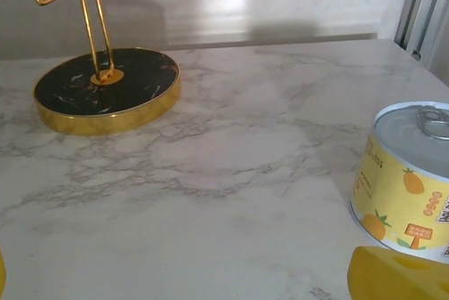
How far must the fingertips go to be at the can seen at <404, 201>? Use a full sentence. Distance from the claw tips to the can seen at <404, 201> is estimated at 152 millimetres.
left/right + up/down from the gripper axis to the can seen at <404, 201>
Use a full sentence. To line the gripper up with the can seen at <404, 201> in its own frame, it should move 121 millimetres to the right and 41 millimetres down.
